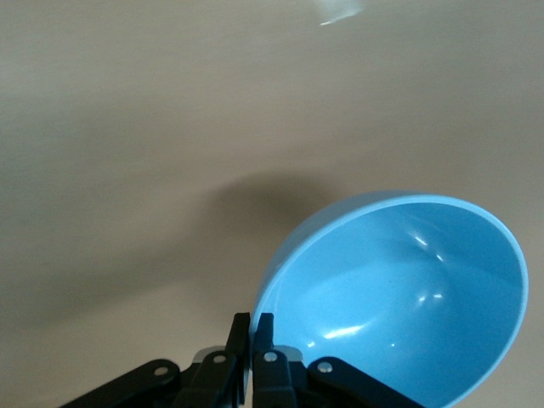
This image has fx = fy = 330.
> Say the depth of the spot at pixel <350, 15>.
Looks like 19.8 cm.
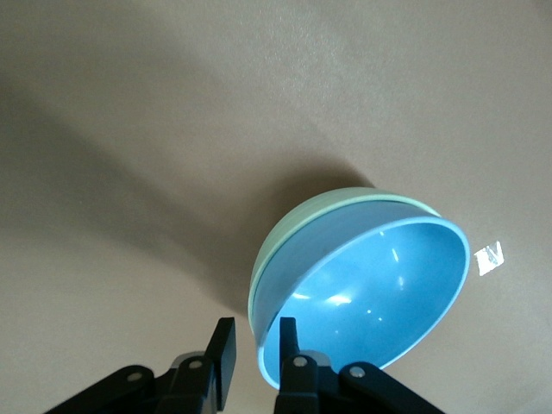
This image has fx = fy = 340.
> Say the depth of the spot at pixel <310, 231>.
Looks like 16.5 cm.
